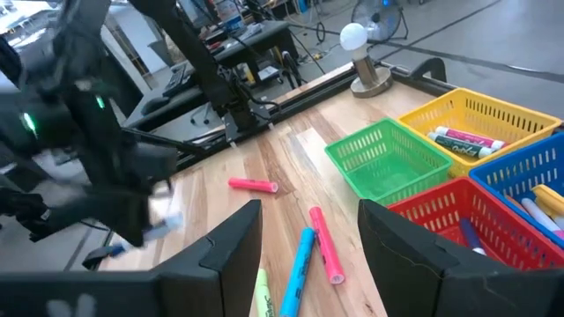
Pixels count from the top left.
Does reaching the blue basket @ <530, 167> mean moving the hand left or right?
Right.
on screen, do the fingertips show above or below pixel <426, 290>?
Above.
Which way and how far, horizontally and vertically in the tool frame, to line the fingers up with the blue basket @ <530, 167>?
Right 251 millimeters, then down 58 millimeters.
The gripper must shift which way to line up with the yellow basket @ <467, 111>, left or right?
Right.
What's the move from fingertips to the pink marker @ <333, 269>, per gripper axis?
Right 46 millimeters, then down 172 millimeters, then forward 160 millimeters.
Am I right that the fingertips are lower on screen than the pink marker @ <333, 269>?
No.
